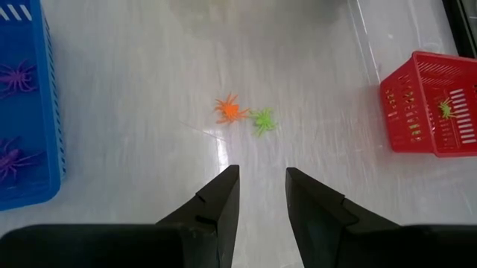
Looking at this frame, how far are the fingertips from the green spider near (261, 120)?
Approximately 136 millimeters
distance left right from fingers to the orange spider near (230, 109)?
23 millimeters to the left
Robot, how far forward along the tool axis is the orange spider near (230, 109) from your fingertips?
Approximately 131 millimeters
